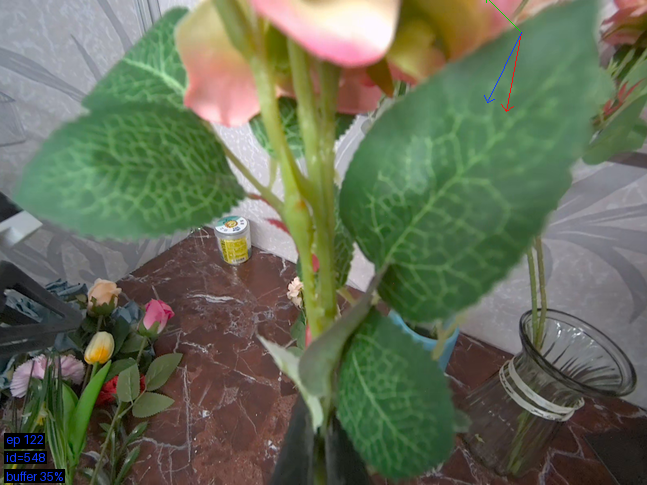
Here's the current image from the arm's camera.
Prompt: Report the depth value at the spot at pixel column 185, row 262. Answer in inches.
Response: 26.5

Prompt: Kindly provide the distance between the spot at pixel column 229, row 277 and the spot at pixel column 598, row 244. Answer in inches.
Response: 27.0

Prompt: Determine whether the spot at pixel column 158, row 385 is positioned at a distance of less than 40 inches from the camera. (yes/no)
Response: Yes.

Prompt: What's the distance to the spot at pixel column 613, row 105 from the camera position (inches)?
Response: 9.0

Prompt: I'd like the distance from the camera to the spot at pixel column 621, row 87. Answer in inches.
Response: 8.9

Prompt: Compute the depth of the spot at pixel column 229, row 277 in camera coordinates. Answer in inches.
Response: 25.5

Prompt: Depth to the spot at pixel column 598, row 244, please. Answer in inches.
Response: 16.7

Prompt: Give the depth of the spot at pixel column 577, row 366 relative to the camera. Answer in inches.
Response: 12.4

